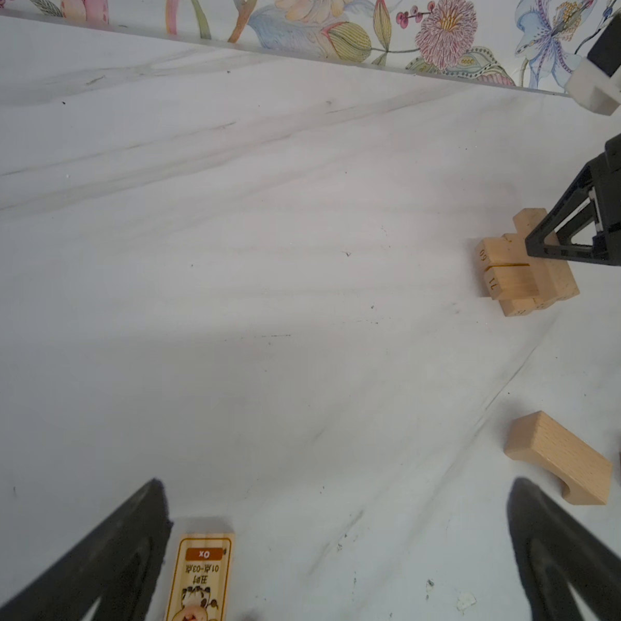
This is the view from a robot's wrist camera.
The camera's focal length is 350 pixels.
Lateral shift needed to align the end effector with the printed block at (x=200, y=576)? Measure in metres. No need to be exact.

0.07 metres to the left.

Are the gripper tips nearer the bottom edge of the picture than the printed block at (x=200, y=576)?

No.

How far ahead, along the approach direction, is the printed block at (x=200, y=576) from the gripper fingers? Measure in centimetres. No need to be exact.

4 centimetres.

